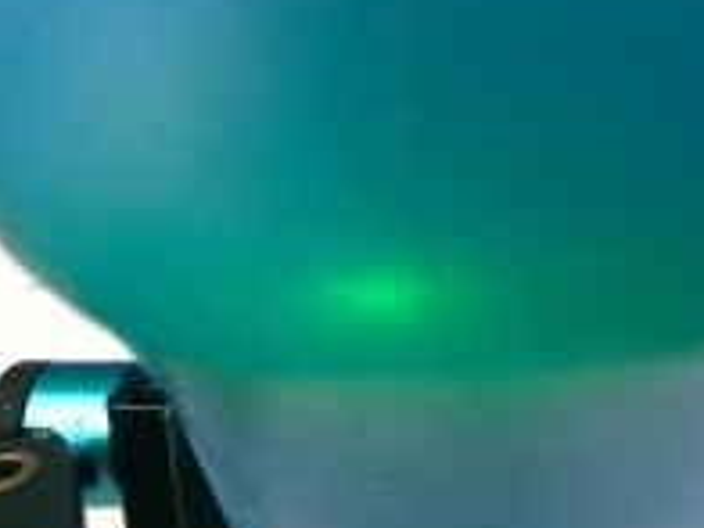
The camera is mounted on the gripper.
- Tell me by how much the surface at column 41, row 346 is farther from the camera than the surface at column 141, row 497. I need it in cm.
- about 14.6 cm
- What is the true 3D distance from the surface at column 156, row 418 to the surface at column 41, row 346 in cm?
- about 16.3 cm
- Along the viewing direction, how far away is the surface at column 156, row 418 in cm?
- about 7.8 cm
